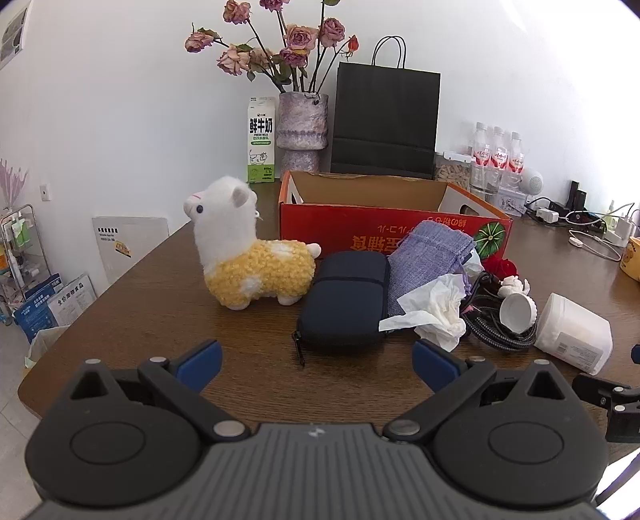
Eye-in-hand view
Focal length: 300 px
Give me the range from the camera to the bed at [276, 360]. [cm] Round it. No bed in view.
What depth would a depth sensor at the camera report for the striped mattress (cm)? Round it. Not in view.
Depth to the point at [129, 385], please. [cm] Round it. 8 cm.
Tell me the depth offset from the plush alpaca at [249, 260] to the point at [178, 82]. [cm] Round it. 48 cm.
